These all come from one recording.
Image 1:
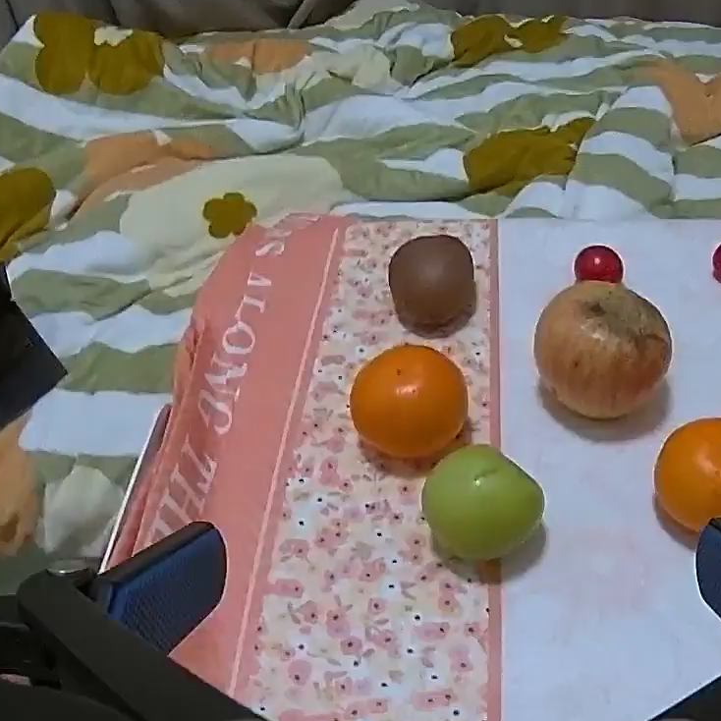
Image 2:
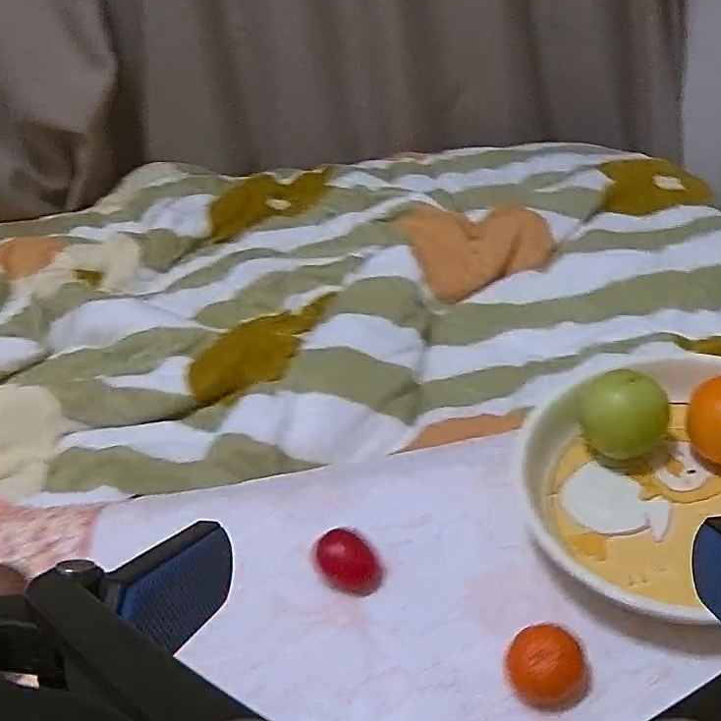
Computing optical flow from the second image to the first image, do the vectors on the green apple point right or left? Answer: Left.
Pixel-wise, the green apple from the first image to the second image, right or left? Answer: Right.
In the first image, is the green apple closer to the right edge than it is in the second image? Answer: No.
